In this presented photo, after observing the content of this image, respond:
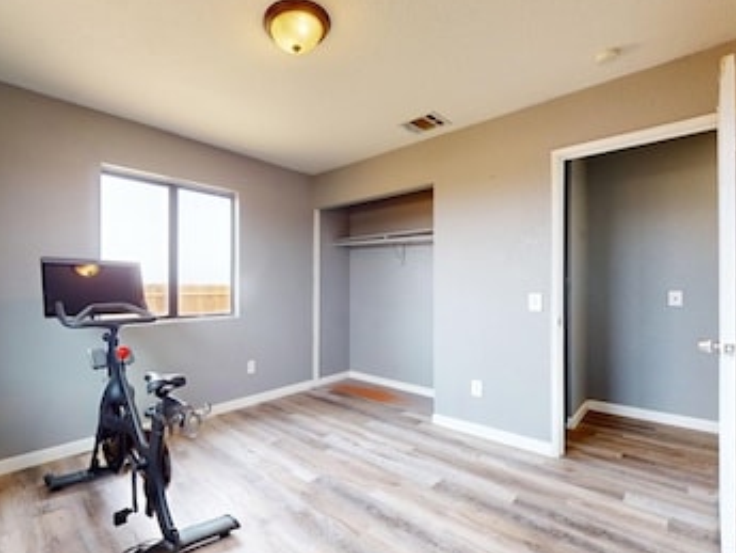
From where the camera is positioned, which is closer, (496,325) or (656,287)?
(496,325)

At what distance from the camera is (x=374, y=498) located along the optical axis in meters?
2.21

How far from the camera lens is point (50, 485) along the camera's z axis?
2035 mm

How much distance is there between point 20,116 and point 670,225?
15.6 ft

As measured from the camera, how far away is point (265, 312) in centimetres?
389

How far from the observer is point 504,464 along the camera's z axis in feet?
8.94

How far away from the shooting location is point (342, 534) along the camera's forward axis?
1871 mm

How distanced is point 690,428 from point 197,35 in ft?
14.4

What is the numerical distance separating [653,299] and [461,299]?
1.69 m

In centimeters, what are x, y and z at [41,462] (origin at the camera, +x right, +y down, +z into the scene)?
(-209, 118, 233)

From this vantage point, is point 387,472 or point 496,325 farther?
point 496,325

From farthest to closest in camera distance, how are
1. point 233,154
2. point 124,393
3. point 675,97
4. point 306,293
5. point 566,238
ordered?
point 306,293, point 233,154, point 566,238, point 675,97, point 124,393

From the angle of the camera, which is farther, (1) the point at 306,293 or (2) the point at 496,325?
(1) the point at 306,293

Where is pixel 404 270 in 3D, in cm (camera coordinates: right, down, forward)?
(32, -6, 461)

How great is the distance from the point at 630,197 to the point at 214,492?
391 centimetres

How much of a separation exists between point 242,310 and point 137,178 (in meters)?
1.41

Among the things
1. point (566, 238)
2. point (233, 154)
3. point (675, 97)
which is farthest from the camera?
point (233, 154)

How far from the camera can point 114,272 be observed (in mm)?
2246

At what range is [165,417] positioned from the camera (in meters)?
1.64

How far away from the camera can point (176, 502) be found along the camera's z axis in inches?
79.7

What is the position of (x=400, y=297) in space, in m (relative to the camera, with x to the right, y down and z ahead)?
(0.28, 0.24, 4.62)

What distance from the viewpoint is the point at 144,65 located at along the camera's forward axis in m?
2.16

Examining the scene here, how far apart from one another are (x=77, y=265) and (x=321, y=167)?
8.47 feet
